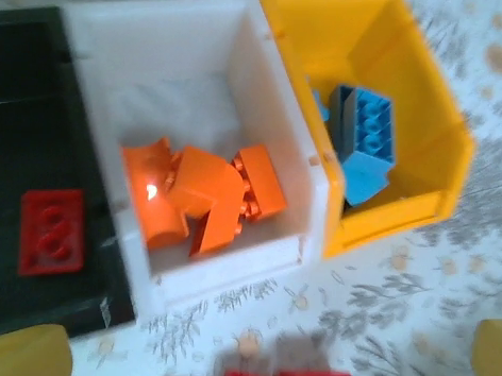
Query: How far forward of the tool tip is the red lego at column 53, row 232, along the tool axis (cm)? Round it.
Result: About 14cm
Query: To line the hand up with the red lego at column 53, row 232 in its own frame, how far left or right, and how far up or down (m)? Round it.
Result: 0.13m left, then 0.06m down
